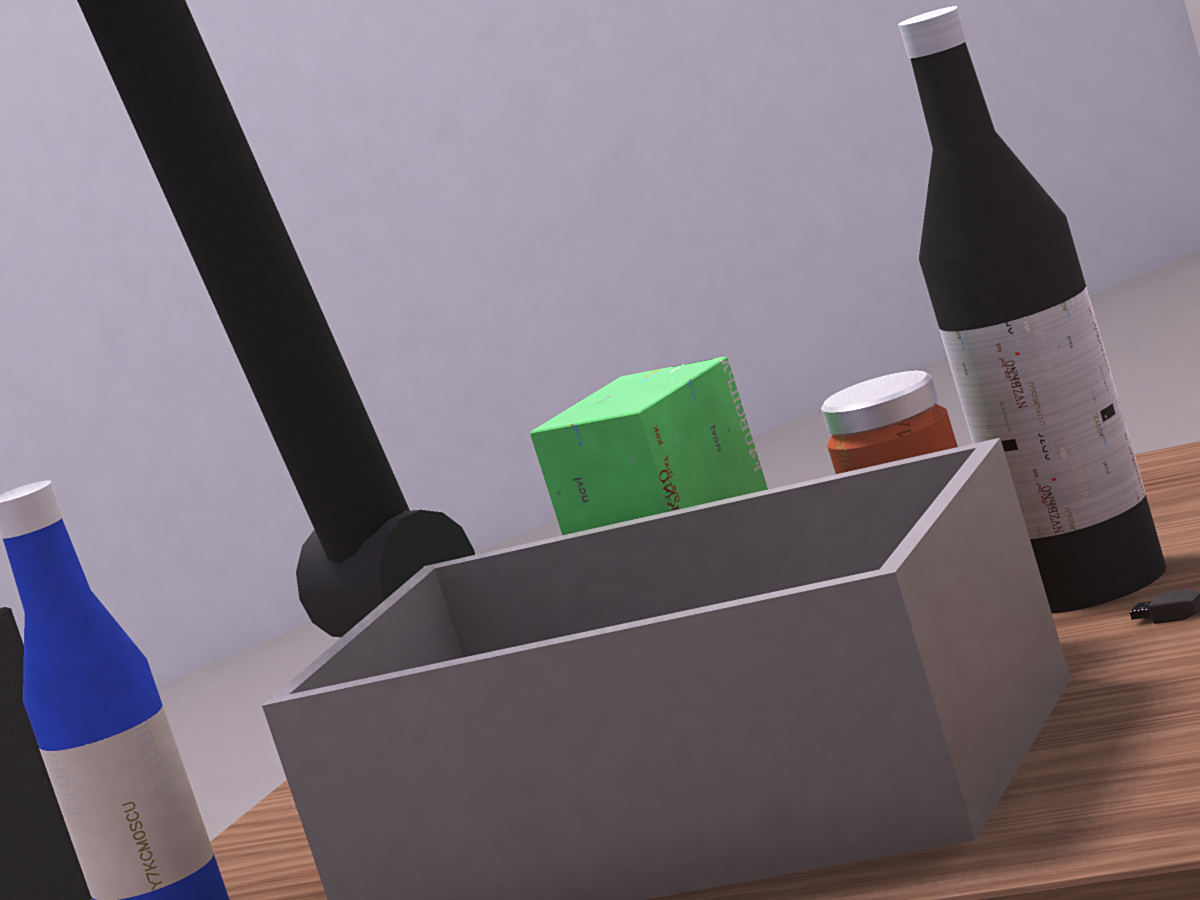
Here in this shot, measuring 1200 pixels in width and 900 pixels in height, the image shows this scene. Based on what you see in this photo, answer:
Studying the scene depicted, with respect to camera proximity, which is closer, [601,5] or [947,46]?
[947,46]

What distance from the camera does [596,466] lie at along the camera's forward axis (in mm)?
1754

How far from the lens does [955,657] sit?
1533mm

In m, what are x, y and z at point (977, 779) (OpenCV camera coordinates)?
(0.159, 0.139, 1.525)

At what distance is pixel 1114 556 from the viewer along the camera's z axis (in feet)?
5.875

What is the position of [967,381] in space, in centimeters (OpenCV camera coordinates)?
(18.2, -3.4, 179.1)

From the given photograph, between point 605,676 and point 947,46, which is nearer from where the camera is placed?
point 605,676

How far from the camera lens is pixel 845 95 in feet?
18.655

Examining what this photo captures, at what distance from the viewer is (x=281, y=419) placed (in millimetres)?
1861

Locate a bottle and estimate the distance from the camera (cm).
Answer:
(101, 723), 164.8 cm

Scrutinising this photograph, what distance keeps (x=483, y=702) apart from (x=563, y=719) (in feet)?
0.120

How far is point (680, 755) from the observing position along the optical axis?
1.538 meters

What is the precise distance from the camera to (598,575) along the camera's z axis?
1.739 m

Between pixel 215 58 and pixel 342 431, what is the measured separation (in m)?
3.422

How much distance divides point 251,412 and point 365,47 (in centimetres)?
56.5

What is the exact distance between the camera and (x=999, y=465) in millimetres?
1654

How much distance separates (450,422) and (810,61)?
832 mm

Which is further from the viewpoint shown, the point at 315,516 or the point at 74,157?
the point at 74,157
